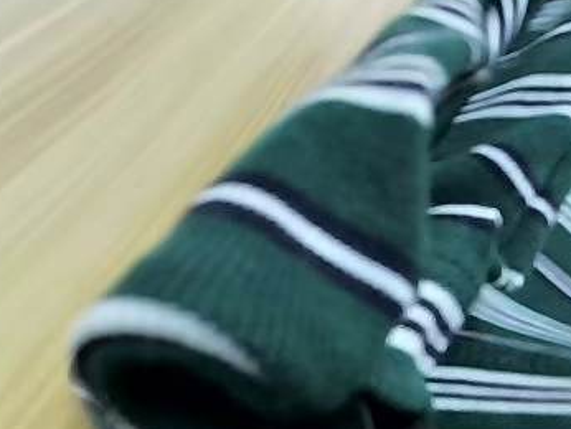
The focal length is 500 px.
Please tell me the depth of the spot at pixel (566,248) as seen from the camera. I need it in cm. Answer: 10.4 cm.
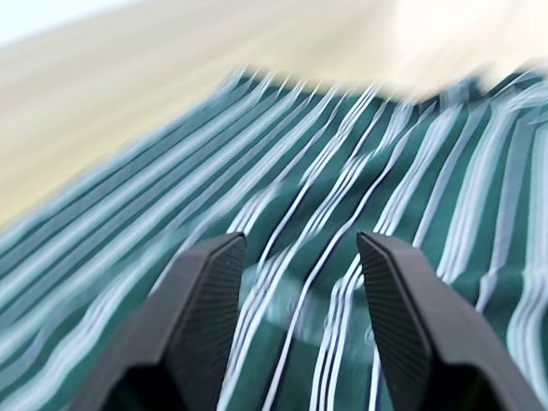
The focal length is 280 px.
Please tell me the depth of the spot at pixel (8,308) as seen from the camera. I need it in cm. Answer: 16.2 cm.
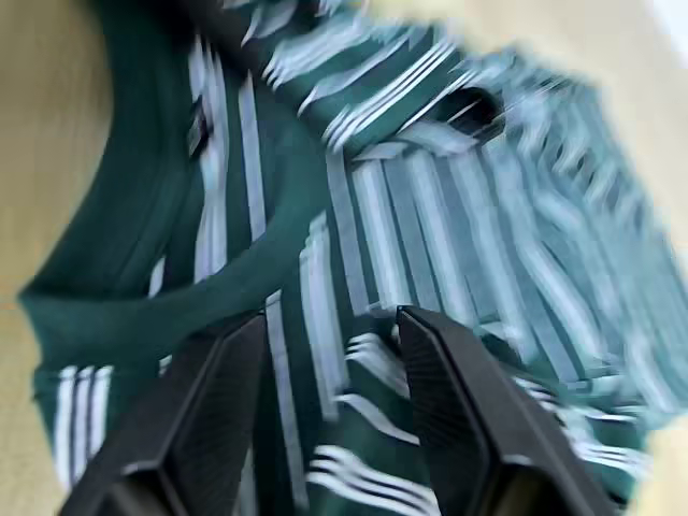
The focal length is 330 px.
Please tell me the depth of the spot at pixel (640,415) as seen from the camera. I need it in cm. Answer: 18.5 cm.
